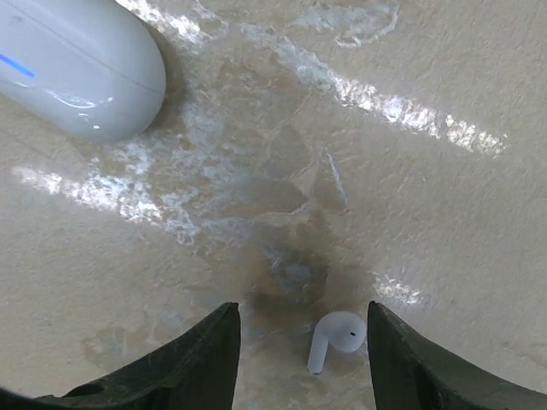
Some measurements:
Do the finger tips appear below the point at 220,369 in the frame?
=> No.
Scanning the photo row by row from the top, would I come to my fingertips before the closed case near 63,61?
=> No.
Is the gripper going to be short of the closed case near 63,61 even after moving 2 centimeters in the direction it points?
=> Yes.
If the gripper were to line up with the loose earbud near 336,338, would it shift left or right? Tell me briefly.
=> Right!
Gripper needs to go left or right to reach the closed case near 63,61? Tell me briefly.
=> left
